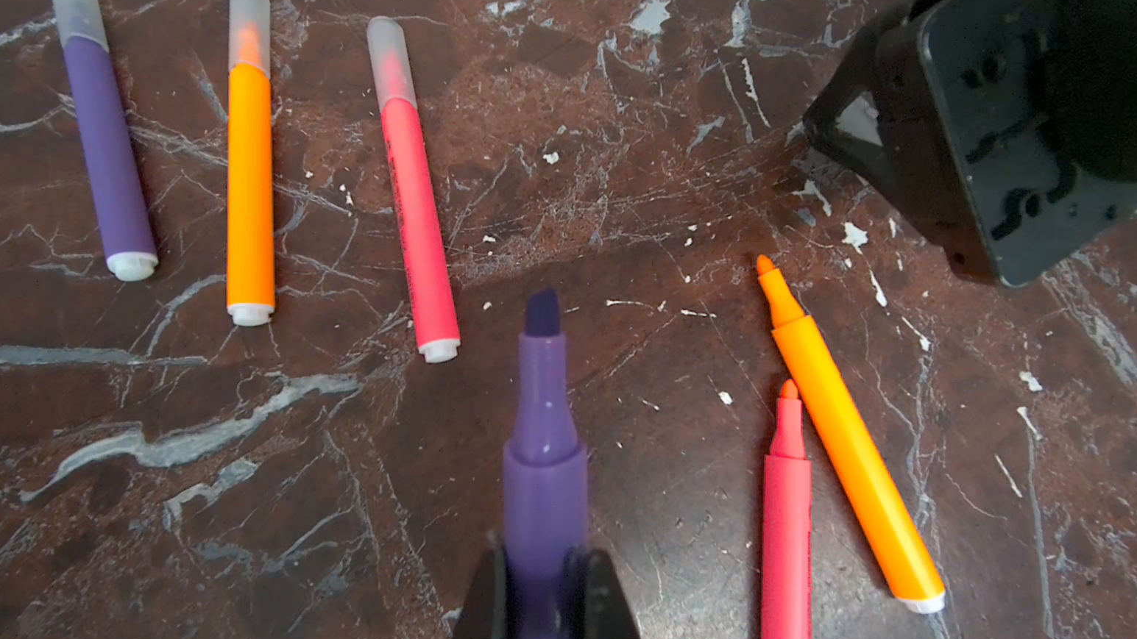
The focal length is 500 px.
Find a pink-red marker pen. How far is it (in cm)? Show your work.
Pixel: (421, 238)
Edge pixels: (379, 16), (442, 361)
Apparent size = sqrt((442 - 379)^2 + (361 - 16)^2) = 351 px
Actual size: about 13.7 cm
Depth = focal length * actual size / apparent size = 500 * 13.7 / 351 = 19.5 cm
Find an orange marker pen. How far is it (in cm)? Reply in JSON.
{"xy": [249, 9], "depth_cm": 21.0}
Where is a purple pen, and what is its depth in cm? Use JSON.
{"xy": [132, 256], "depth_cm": 18.8}
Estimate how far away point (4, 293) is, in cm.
19.6
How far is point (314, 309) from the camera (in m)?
0.195
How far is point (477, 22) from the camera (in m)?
0.221
